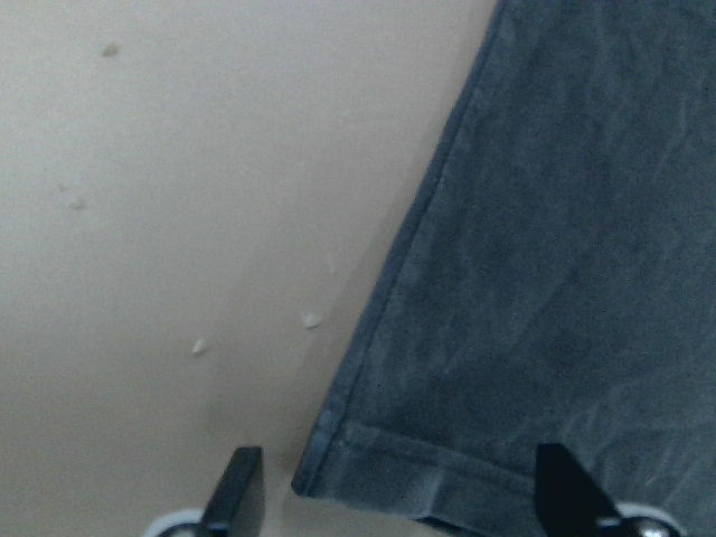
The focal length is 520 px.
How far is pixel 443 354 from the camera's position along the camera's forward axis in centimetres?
18.9

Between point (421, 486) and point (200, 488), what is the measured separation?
0.076 m

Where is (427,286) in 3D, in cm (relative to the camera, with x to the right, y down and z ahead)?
(2.5, 0.6, 18.5)

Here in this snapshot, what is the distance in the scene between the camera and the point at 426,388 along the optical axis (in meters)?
0.186

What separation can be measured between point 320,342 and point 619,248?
12.5 centimetres

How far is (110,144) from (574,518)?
0.524ft

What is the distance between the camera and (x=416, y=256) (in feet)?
0.599

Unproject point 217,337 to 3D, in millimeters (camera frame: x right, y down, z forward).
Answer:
(-46, 21, 168)

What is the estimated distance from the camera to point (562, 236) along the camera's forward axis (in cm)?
20.0

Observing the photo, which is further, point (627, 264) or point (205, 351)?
point (627, 264)

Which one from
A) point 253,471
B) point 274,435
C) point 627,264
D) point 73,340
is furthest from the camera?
point 627,264

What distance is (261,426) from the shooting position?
0.175m

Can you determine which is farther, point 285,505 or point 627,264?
point 627,264

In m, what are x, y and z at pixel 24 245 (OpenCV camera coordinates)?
(-0.097, -0.008, 0.151)

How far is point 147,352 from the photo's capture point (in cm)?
16.2

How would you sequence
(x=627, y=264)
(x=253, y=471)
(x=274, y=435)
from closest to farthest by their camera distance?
(x=253, y=471) < (x=274, y=435) < (x=627, y=264)

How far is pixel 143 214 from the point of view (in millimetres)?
160

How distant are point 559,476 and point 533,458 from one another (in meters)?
0.078

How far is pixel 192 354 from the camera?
16.6 centimetres

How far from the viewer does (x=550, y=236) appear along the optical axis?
199 mm

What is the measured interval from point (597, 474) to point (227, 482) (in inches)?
6.44

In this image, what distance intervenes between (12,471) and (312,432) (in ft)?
0.294
